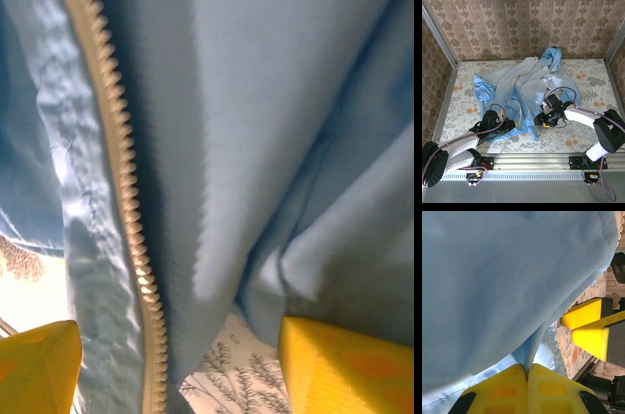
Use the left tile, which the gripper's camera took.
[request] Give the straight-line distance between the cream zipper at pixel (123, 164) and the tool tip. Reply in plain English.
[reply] The gap from the gripper tips to the cream zipper at pixel (123, 164) is around 50mm.
